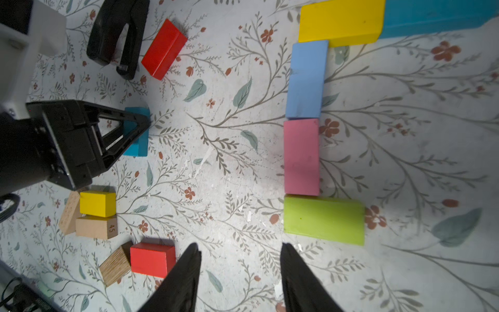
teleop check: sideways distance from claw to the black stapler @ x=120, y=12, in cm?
Left 15.0cm

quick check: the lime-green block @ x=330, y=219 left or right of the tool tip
Right

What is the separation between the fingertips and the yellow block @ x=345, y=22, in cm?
17.6cm

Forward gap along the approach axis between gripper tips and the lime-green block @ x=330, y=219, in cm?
4.2cm

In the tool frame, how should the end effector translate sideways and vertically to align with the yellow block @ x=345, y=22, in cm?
Right 8.2cm, up 11.3cm

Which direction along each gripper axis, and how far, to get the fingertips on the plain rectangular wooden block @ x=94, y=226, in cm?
Left 21.3cm, down 11.2cm, forward 11.5cm

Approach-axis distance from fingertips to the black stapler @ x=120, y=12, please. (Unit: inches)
7.8in

